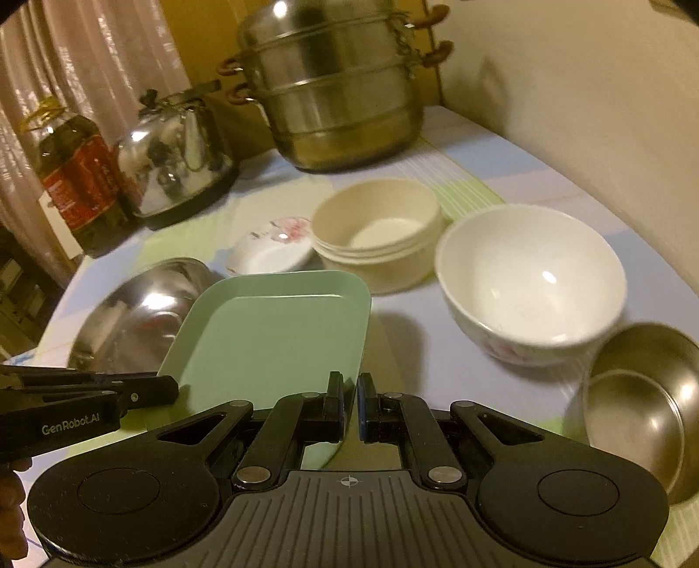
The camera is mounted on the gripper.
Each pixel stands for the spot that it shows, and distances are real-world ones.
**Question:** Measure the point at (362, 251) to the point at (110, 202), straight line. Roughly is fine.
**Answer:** 55 cm.

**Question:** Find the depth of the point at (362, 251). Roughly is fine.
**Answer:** 25 cm.

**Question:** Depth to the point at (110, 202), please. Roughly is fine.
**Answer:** 50 cm.

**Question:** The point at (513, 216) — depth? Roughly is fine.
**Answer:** 21 cm.

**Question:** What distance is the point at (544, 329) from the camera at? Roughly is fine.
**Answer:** 21 cm.

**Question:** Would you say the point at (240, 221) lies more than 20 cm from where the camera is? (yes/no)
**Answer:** Yes.

